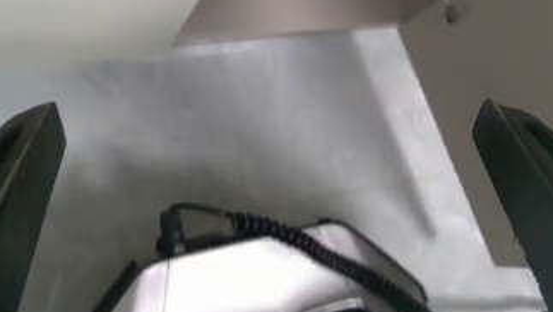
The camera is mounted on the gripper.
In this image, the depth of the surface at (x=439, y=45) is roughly 83.7 cm.
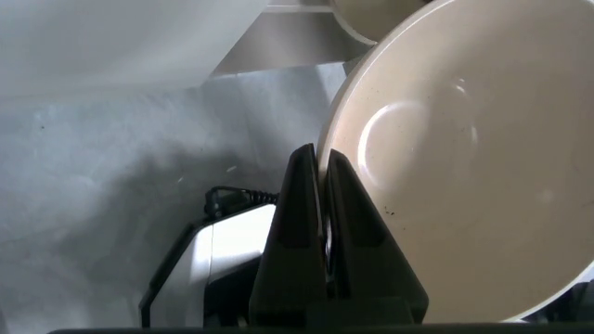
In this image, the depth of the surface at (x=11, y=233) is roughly 57.0 cm.
